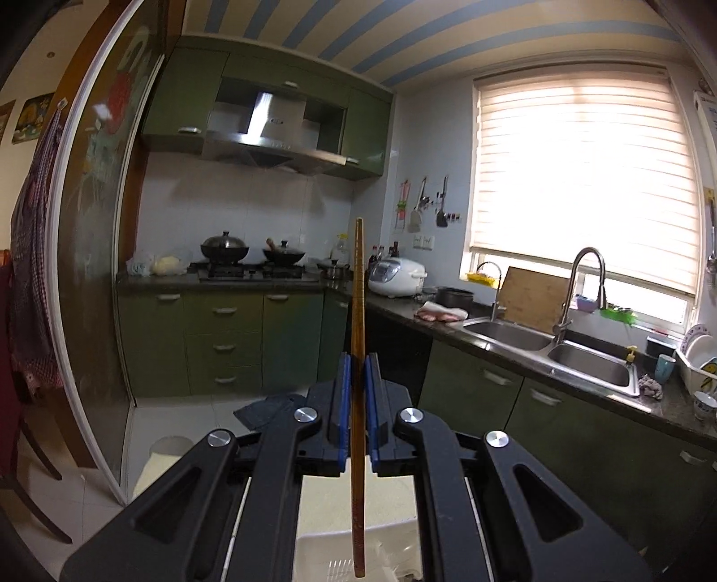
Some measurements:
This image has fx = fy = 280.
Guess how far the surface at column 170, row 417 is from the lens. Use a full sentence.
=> The range from the camera to the surface at column 170, row 417 is 1.25 metres.
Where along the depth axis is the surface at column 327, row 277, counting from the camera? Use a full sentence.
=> The camera's distance to the surface at column 327, row 277 comes out to 1.93 metres.
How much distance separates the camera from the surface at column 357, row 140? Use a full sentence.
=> In camera coordinates, the surface at column 357, row 140 has a depth of 1.82 metres.
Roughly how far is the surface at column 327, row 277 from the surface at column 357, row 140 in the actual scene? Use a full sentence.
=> The distance separating the surface at column 327, row 277 and the surface at column 357, row 140 is roughly 1.05 metres.
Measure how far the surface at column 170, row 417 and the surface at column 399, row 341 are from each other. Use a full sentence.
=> The surface at column 399, row 341 lies at a distance from the surface at column 170, row 417 of about 1.40 metres.
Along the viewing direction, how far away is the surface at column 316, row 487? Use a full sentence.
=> The surface at column 316, row 487 appears at a camera distance of 0.34 metres.
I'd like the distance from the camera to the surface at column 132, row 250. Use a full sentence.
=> In this image, the depth of the surface at column 132, row 250 is roughly 1.39 metres.
